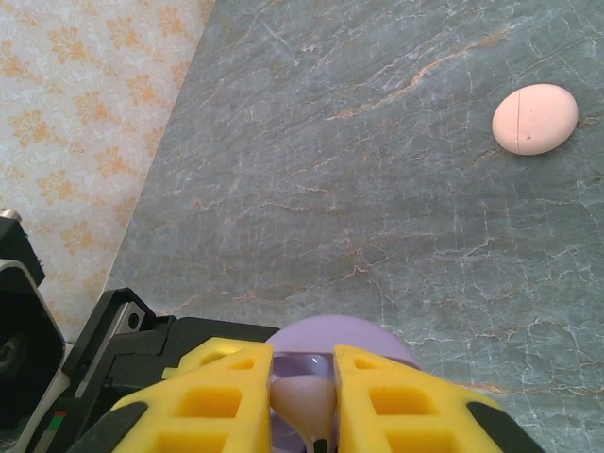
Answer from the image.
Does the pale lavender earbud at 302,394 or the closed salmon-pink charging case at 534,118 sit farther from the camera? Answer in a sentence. For the pale lavender earbud at 302,394 versus the closed salmon-pink charging case at 534,118, the deeper object is the closed salmon-pink charging case.
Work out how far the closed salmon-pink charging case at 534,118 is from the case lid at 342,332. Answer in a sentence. The closed salmon-pink charging case at 534,118 and the case lid at 342,332 are 0.222 m apart.
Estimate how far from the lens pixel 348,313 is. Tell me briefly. Looking through the camera, pixel 348,313 is about 0.306 m away.
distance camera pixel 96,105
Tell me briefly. The z-distance from the camera to pixel 96,105 is 0.616 m.
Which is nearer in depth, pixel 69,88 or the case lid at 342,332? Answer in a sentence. Of pixel 69,88 and the case lid at 342,332, the shallower in depth is the case lid at 342,332.
